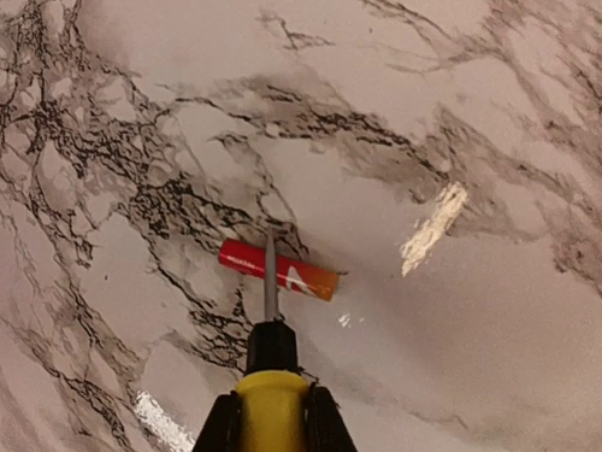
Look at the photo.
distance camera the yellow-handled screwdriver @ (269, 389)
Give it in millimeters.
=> About 87 mm
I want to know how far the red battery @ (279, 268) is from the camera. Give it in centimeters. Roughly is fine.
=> About 15 cm
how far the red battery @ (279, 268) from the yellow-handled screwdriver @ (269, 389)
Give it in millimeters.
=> About 62 mm
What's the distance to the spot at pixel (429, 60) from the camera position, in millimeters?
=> About 149 mm
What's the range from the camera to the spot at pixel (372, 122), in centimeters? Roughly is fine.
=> About 15 cm
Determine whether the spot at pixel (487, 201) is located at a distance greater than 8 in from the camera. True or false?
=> False
